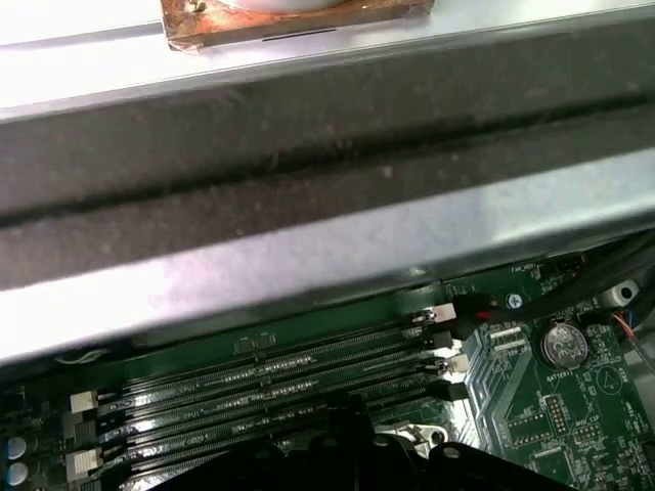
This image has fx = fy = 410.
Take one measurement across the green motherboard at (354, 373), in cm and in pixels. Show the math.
Physical size ≈ 25.1 cm
Edges: (53, 373), (627, 373)
Apparent size = 627 − 53 = 574 px
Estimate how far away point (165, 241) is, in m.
0.032
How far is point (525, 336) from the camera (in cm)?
18.4
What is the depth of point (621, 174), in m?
0.036
